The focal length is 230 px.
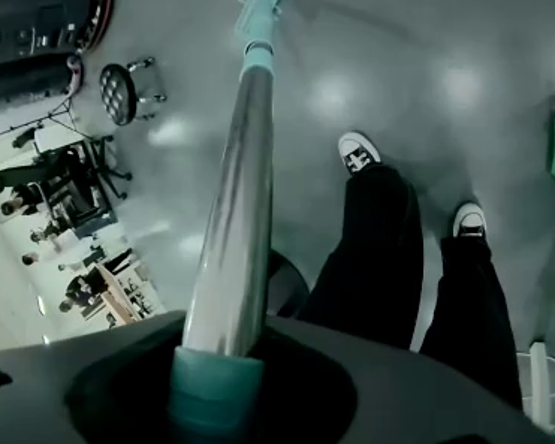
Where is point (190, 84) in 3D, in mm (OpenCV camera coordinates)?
(-382, -646, 880)

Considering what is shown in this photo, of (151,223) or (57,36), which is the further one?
(151,223)

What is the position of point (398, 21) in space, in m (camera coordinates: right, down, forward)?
(0.370, -0.524, 0.472)

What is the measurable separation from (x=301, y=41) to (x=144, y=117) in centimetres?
100.5

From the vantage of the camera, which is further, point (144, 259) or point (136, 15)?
point (144, 259)

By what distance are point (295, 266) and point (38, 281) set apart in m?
6.92

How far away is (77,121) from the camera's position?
174.0cm

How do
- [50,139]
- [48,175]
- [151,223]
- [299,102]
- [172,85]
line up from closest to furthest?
[299,102] < [172,85] < [48,175] < [151,223] < [50,139]

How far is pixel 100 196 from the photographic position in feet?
7.13

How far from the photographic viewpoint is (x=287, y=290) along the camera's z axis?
4.233ft

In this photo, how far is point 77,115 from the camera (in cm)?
167.2

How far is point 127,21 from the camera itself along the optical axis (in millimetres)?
795

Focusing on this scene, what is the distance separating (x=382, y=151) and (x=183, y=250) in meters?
1.64

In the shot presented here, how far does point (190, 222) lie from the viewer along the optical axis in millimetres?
1495

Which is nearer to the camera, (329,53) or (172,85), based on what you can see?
(329,53)

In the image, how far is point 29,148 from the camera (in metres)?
3.67

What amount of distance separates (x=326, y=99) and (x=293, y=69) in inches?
6.00

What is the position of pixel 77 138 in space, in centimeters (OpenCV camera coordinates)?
(-231.2, -95.9, 185.5)

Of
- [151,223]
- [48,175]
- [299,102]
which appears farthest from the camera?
[151,223]

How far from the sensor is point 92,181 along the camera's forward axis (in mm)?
1527

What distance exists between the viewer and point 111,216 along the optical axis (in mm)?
2440

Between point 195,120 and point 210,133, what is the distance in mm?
115

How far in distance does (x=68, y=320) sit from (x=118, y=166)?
599.2 cm
